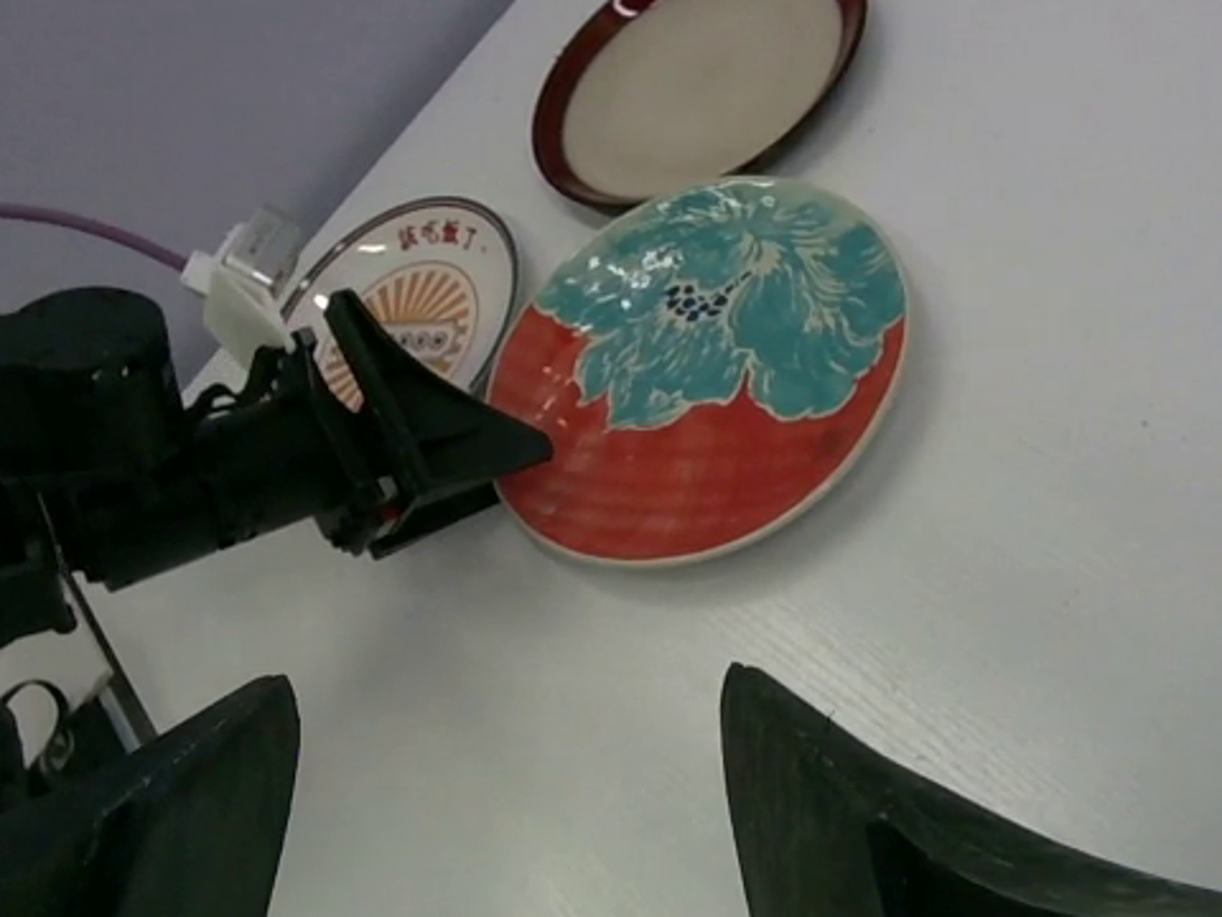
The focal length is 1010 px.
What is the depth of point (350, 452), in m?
0.42
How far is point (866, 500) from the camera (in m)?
0.43
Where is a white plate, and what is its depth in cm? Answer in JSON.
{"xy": [428, 266], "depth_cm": 63.2}
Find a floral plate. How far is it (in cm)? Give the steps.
Pixel: (706, 362)
Edges: (522, 523), (872, 227)
Span in pixels = √((872 − 522)² + (523 − 227)²) = 458 px
Actual span ≈ 21.0 cm
Distance from the camera = focal length × actual span ÷ span in pixels = 1010 × 21.0 ÷ 458 = 46.3 cm
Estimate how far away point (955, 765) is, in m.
0.37
